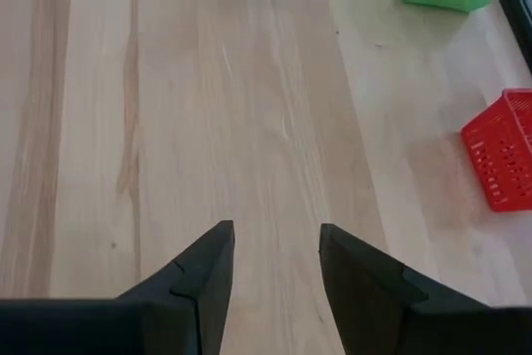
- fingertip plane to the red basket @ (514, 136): 17.4 cm
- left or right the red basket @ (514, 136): Right
